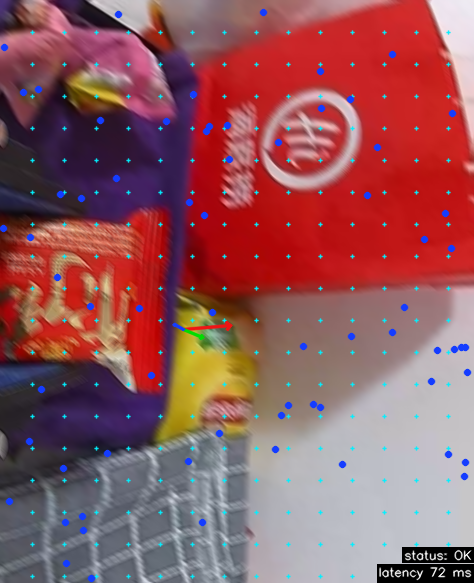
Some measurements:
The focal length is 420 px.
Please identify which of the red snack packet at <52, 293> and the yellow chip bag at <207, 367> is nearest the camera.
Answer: The red snack packet
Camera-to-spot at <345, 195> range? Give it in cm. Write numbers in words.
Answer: Twenty-eight centimetres
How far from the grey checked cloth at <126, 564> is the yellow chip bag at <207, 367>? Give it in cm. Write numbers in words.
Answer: Twenty centimetres
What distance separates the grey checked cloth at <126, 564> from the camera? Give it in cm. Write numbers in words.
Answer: Thirty centimetres
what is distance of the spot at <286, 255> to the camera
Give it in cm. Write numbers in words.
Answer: Thirty centimetres
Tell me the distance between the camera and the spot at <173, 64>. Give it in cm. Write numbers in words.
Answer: Thirty-five centimetres
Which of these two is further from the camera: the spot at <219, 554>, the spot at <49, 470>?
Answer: The spot at <219, 554>
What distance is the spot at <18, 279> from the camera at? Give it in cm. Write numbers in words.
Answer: Nine centimetres
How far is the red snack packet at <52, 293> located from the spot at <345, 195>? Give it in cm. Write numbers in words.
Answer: Twenty-three centimetres
